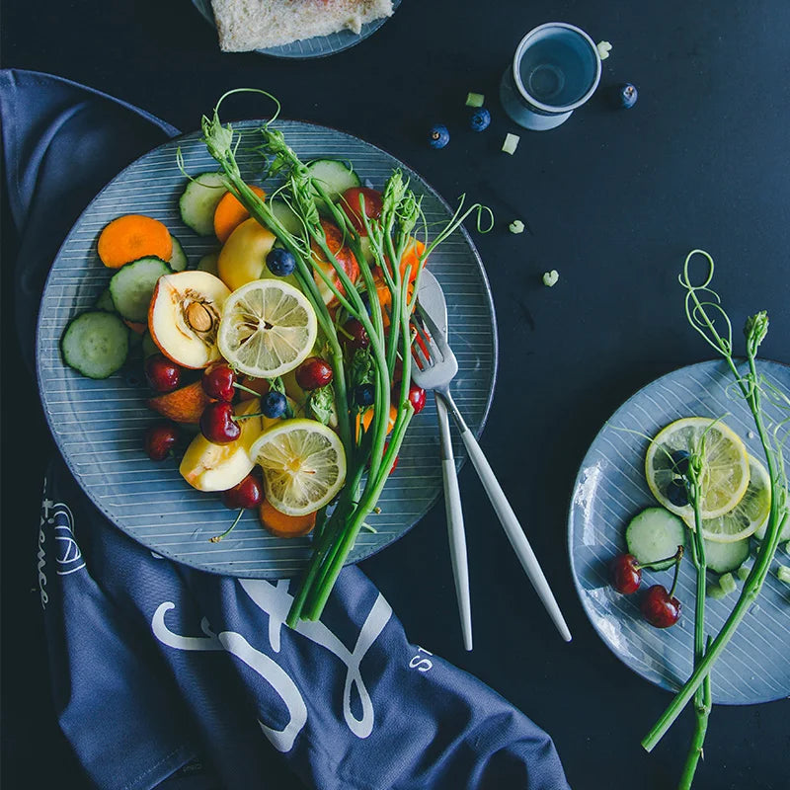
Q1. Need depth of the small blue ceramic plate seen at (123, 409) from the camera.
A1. 25.1 inches

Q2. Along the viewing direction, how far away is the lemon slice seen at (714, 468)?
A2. 26.1 inches

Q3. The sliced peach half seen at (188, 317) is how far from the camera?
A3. 23.7 inches

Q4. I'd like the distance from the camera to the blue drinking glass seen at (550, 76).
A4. 26.5 inches

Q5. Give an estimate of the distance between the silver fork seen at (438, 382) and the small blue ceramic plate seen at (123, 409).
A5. 7.1 inches

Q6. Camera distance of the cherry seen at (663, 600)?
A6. 25.8 inches

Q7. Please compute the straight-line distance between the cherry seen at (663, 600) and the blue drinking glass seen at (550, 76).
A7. 12.7 inches

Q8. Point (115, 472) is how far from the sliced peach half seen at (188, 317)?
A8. 4.1 inches

